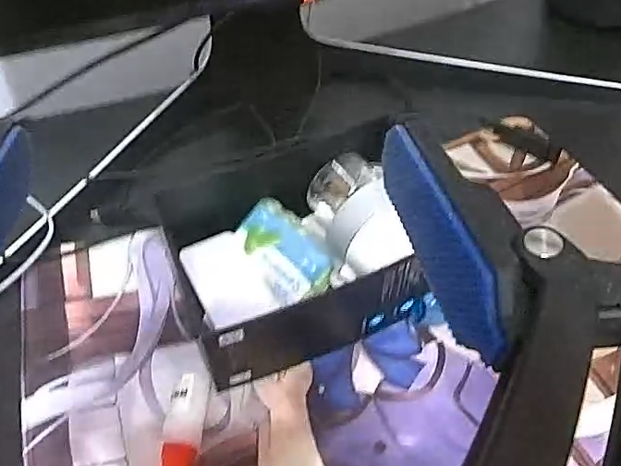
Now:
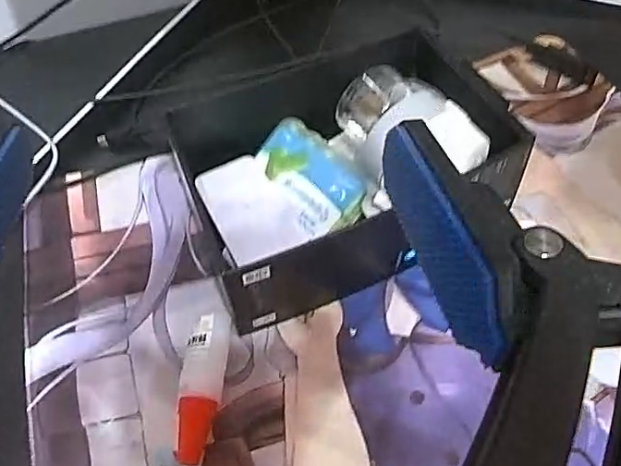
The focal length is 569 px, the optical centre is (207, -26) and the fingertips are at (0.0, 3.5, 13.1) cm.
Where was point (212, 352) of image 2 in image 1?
[192, 405]
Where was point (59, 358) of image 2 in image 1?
[53, 408]
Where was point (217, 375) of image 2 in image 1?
[197, 426]
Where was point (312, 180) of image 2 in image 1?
[286, 254]
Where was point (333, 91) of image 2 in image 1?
[306, 174]
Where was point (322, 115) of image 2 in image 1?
[296, 195]
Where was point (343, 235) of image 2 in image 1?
[313, 303]
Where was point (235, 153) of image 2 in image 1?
[216, 229]
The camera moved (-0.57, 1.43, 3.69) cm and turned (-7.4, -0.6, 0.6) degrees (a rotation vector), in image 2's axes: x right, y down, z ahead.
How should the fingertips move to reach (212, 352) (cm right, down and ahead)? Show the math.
Same point in image 1: (192, 405)
Lens distortion: too large to triangulate
Estimated depth ≈ 23.6 cm
Right of the camera ≈ 0.3 cm
Down from the camera ≈ 18.7 cm
From the fingertips = (right, down, depth) - fingertips = (0.3, 18.7, 23.6) - (0.0, 3.5, 13.1) = (0.3, 15.2, 10.5) cm
Between the fingers? no
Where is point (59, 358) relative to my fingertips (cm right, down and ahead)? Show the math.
Same point in image 1: (53, 408)
Lens distortion: too large to triangulate
Estimated depth ≈ 25.5 cm
Right of the camera ≈ -8.2 cm
Down from the camera ≈ 21.3 cm
From the fingertips = (right, down, depth) - fingertips = (-8.2, 21.3, 25.5) - (0.0, 3.5, 13.1) = (-8.2, 17.8, 12.4) cm
Between the fingers? no
